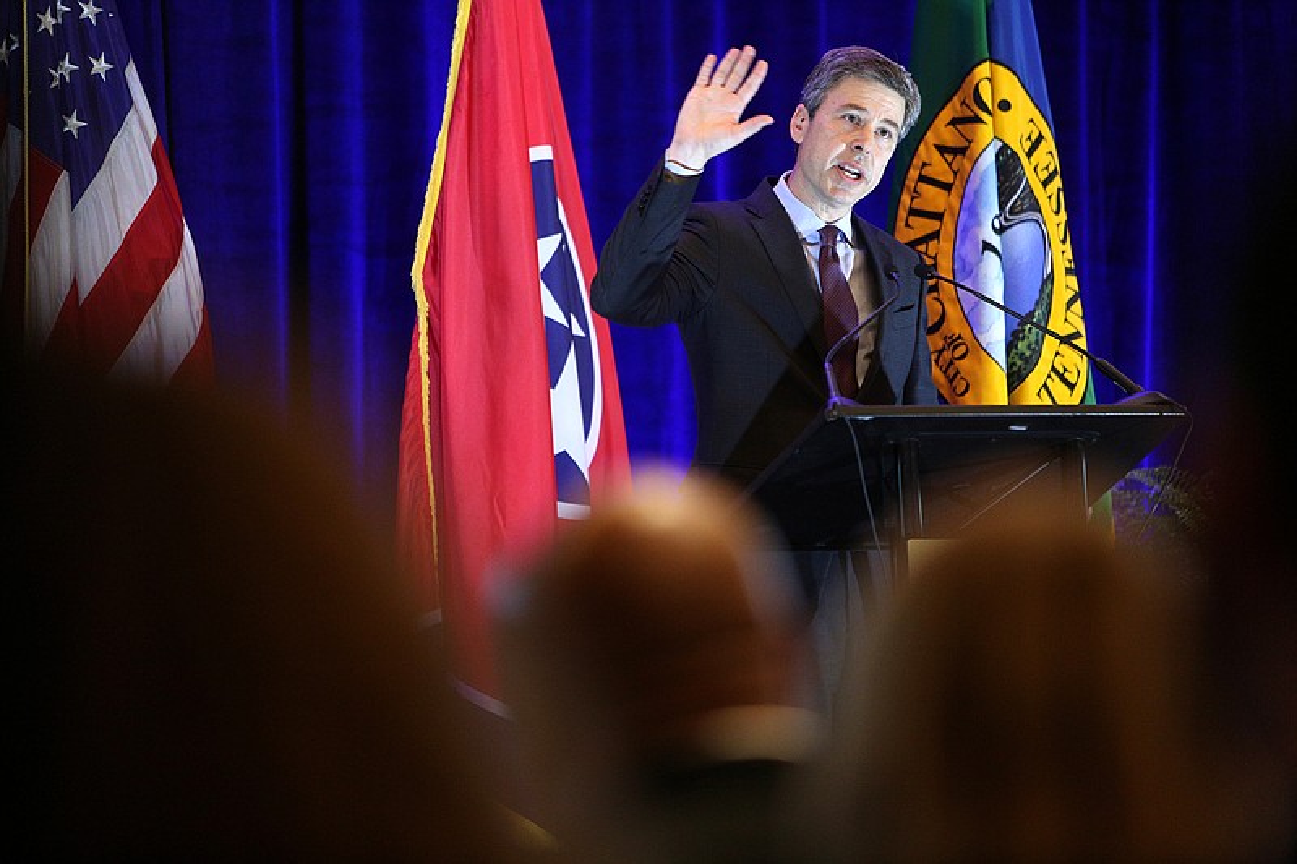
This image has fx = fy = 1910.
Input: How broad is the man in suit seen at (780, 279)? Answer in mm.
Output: Approx. 533 mm.
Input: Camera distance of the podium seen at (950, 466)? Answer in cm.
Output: Approx. 259.6 cm.
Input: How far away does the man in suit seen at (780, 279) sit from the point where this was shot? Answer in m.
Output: Approx. 3.179 m.
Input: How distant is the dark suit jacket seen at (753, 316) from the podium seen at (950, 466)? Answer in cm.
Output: Approx. 65.7 cm.
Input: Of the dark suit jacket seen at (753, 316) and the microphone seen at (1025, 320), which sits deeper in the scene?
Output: The dark suit jacket.
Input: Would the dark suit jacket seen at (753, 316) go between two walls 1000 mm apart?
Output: Yes.
